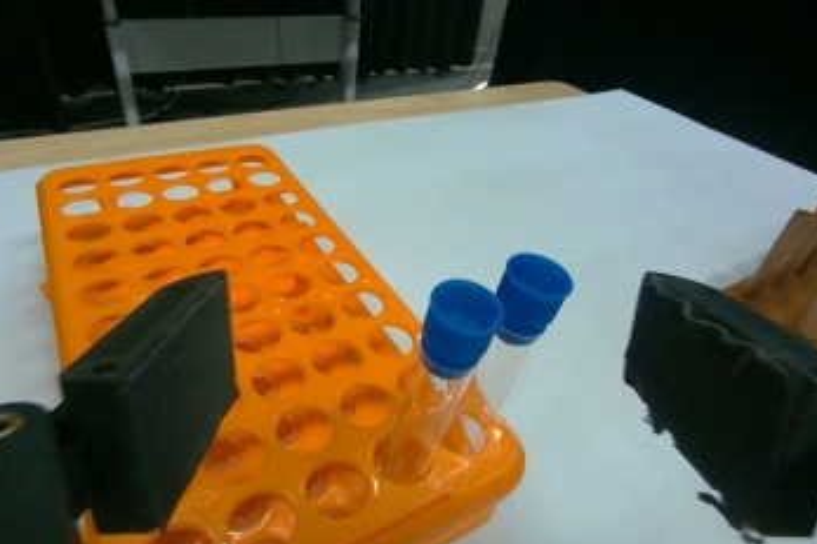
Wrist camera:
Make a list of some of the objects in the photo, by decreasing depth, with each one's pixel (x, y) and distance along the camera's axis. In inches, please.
white metal frame: [137, 45], 59.3 in
test tube with blue cap: [533, 288], 4.9 in
test tube with blue cap: [462, 321], 4.4 in

